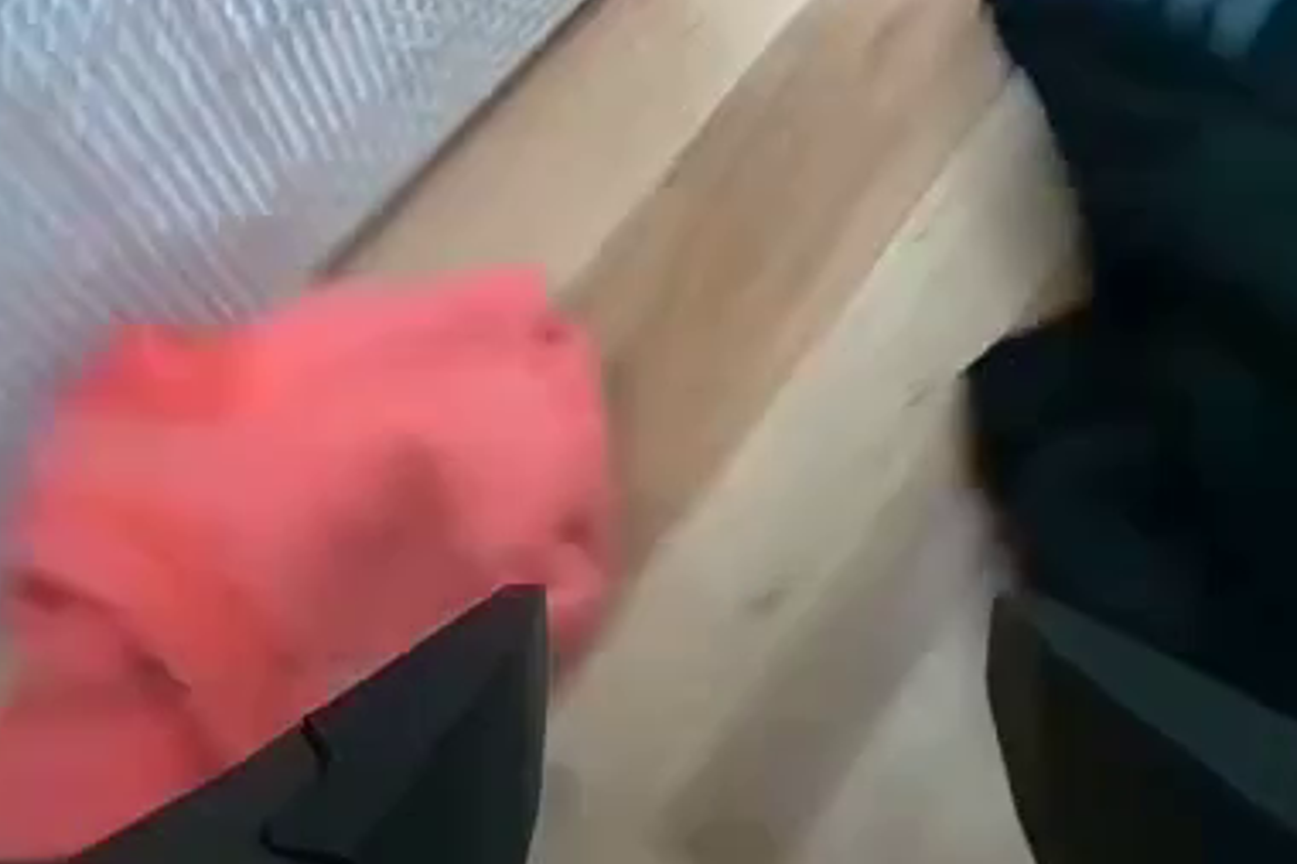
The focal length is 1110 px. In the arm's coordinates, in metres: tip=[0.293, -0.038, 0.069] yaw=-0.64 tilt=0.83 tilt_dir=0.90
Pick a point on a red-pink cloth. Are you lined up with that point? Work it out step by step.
Red-pink cloth: at (302, 572)
Going straight down, the gripper lands at: (713, 792)
Gap right in the picture ≈ -0.058 m
Gap up in the picture ≈ 0.022 m
Picture right, in the arm's axes = (cos(yaw), sin(yaw)) = (cos(-0.64), sin(-0.64)) = (0.802, -0.597)
Picture up, in the arm's axes = (-sin(yaw), cos(yaw)) = (0.597, 0.802)
Move = gap right × picture right + gap up × picture up = -0.058 × (0.802, -0.597) + 0.022 × (0.597, 0.802) = (-0.033, 0.052) m
Target = tip + move = (0.293, -0.038) + (-0.033, 0.052) = (0.260, 0.014) m
Length of the move = √((-0.033)² + 0.052²) = 0.062 m
Lined up (within 0.02 m)? 0.062 ≥ 0.02, so no
